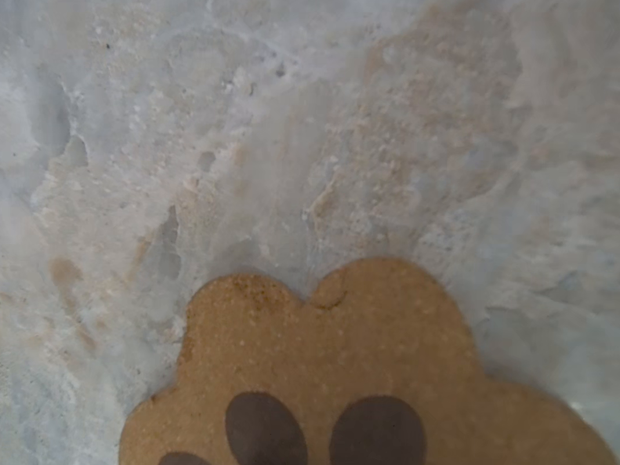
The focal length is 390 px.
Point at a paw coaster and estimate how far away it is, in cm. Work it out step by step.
Position in the image: (395, 328)
Opposite edges: (121, 436), (599, 436)
Size in pixels = 599 - 121 = 478 px
Physical size ≈ 11.5 cm
Depth = focal length * physical size / size in pixels = 390 * 11.5 / 478 = 9.4 cm
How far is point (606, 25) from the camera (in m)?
0.074
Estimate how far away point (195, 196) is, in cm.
10.6
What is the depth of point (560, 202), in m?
0.079
